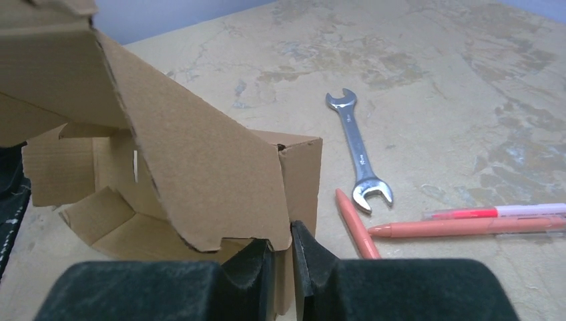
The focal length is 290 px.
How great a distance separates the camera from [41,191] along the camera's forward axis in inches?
8.01

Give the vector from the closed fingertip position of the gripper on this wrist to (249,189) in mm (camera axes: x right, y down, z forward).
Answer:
(-11, -18, -49)

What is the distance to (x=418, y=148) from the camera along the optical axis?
0.28 m

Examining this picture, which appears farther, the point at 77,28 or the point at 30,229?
the point at 30,229

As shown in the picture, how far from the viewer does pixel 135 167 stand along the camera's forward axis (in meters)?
0.19

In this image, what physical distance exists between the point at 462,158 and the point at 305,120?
0.16 metres

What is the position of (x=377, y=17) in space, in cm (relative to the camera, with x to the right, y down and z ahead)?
(15.0, -24.7, 48.4)

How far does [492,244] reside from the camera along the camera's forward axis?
8.19 inches

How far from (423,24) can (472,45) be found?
0.300 feet

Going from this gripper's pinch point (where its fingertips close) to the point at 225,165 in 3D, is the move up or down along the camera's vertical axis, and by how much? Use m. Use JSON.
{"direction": "up", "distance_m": 0.026}

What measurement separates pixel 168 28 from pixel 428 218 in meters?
0.59

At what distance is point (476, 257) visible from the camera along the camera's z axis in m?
0.20

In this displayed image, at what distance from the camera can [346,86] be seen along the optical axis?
363 millimetres

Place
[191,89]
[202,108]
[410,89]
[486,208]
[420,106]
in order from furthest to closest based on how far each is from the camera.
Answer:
[191,89]
[410,89]
[420,106]
[486,208]
[202,108]

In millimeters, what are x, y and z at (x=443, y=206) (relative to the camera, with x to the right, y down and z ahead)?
(126, 34, 234)

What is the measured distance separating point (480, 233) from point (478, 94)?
18.2cm

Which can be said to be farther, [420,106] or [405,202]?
[420,106]

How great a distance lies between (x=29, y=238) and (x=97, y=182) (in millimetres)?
136

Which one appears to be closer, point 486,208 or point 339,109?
point 486,208

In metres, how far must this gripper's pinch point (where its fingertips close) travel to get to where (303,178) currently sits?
0.02

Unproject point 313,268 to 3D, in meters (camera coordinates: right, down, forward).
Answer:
(0.007, 0.028, 0.079)

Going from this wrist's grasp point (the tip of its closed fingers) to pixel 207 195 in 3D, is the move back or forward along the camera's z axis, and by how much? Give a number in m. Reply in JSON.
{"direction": "back", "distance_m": 0.072}

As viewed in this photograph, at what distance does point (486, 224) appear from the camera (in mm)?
210

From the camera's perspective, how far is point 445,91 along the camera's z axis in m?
0.33

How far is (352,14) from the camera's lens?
0.51 meters

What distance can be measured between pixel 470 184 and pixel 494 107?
11.5 cm

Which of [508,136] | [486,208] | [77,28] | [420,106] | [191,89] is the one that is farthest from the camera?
[191,89]
